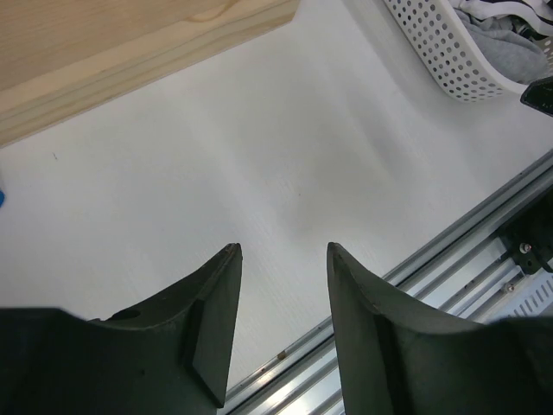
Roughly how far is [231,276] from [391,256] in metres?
0.30

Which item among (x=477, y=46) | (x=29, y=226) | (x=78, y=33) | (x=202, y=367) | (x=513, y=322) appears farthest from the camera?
(x=477, y=46)

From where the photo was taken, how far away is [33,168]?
0.31 metres

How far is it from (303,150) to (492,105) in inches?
10.96

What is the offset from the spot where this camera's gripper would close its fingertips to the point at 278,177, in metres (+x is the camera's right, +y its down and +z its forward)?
(-0.003, -0.052, 0.212)

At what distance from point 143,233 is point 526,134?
0.50 metres

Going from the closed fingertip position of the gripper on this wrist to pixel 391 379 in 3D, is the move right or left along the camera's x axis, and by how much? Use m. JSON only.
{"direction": "right", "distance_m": 0.019}

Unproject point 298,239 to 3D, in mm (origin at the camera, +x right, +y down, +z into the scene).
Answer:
(19, 34, 359)

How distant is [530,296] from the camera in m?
0.42

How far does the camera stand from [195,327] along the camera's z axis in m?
0.08

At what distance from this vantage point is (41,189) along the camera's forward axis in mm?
305

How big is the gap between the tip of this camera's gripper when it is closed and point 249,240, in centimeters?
20.1

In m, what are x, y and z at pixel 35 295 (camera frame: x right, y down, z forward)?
(-0.217, 0.077, 0.295)

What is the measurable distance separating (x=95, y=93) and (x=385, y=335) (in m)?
0.33

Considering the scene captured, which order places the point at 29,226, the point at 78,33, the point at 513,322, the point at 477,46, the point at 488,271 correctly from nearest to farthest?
the point at 513,322 < the point at 29,226 < the point at 78,33 < the point at 477,46 < the point at 488,271

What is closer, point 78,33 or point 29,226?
point 29,226

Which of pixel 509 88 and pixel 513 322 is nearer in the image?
pixel 513 322

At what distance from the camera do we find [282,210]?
1.177 ft

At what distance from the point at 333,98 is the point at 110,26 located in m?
0.24

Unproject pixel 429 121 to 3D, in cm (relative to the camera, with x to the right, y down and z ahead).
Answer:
(18.5, -10.8, 41.7)

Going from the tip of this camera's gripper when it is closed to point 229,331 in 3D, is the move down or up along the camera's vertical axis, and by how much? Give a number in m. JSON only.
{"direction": "down", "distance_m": 0.026}

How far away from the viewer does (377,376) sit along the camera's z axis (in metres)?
0.07

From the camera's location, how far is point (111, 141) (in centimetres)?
32.5

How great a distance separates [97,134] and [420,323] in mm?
340

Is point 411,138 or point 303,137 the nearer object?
point 303,137

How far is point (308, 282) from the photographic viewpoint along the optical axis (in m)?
0.36

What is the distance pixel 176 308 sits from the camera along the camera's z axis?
78 mm
